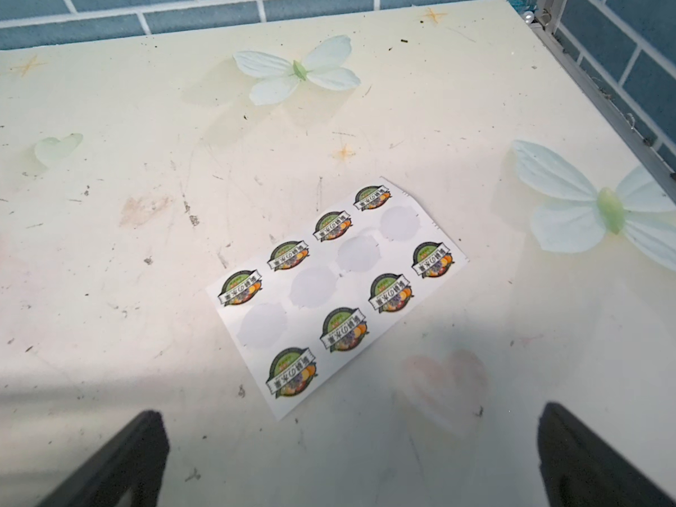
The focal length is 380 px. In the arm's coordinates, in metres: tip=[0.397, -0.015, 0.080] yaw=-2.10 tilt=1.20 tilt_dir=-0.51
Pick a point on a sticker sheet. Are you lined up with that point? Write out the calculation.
Sticker sheet: at (338, 293)
Spot straight below the gripper: (352, 476)
Gap right in the picture ~ -0.007 m
Gap up in the picture ~ 0.073 m
Picture right, in the arm's axes = (cos(yaw), sin(yaw)) = (cos(-2.10), sin(-2.10)) = (-0.505, -0.863)
Picture up, in the arm's axes = (-sin(yaw), cos(yaw)) = (0.863, -0.505)
Move = gap right * picture right + gap up * picture up = -0.007 * (-0.505, -0.863) + 0.073 * (0.863, -0.505) = (0.067, -0.031) m
Goal = tip + move = (0.397, -0.015) + (0.067, -0.031) = (0.464, -0.046) m
Distance to move = sqrt(0.067**2 + (-0.031)**2) = 0.074 m
Lined up (within 0.02 m)? 0.074 >= 0.02, so no
